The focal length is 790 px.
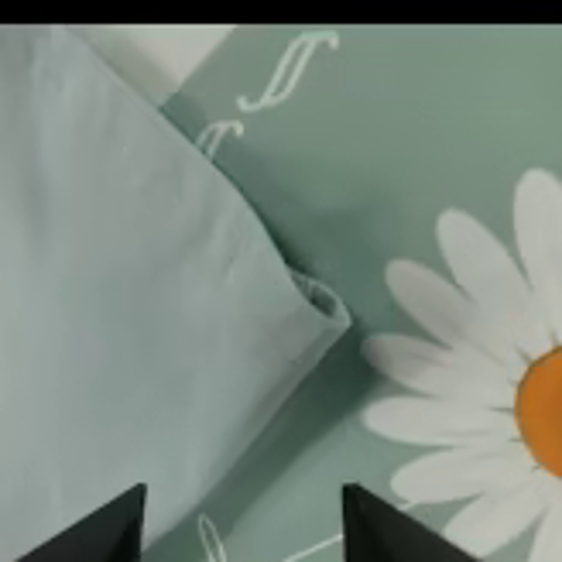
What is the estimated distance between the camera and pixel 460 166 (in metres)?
0.204

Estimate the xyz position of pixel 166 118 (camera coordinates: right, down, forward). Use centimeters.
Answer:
(-3.5, -5.0, 24.5)

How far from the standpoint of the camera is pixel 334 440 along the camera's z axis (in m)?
0.238

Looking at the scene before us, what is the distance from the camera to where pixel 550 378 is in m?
0.203

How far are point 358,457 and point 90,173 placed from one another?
128 mm

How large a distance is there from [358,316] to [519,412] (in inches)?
1.99

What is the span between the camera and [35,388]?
0.300m

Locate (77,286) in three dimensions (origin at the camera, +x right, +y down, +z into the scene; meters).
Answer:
(-0.073, 0.002, 0.278)

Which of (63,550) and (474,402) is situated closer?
(63,550)

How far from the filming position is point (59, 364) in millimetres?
291

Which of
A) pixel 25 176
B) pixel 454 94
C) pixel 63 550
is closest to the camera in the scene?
pixel 63 550

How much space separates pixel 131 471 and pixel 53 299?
7.0cm

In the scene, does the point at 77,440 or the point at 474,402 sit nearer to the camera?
the point at 474,402

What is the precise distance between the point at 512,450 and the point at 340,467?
5.3cm

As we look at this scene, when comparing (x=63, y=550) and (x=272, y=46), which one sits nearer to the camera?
(x=63, y=550)

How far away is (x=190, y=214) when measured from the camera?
247mm

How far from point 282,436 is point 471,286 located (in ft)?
0.259

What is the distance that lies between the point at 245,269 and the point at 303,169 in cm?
3.6

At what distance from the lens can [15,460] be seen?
317 mm

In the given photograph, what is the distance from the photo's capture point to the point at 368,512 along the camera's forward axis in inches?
6.80

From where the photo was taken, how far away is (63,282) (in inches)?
11.07

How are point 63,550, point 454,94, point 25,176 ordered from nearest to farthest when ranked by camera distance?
1. point 63,550
2. point 454,94
3. point 25,176

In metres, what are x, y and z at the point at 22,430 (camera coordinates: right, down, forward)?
(-0.105, 0.060, 0.310)
